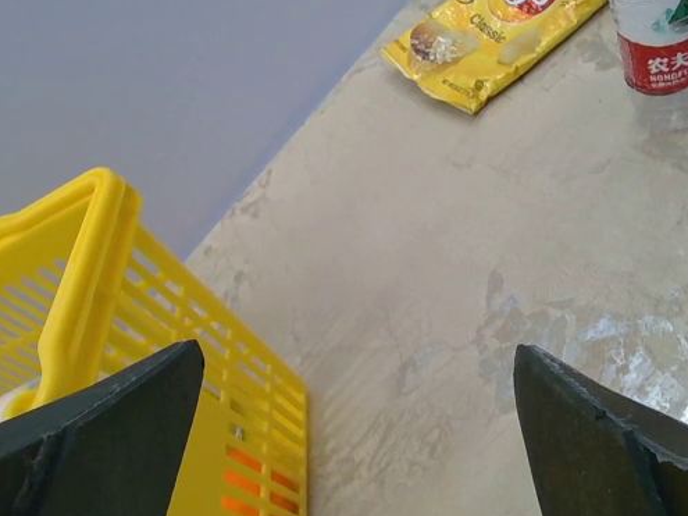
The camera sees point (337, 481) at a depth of 0.399 m.
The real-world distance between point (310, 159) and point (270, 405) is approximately 0.338 m.
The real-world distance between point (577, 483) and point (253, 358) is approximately 0.322 m.
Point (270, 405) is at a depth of 0.387 m.
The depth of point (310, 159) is 0.644 m.
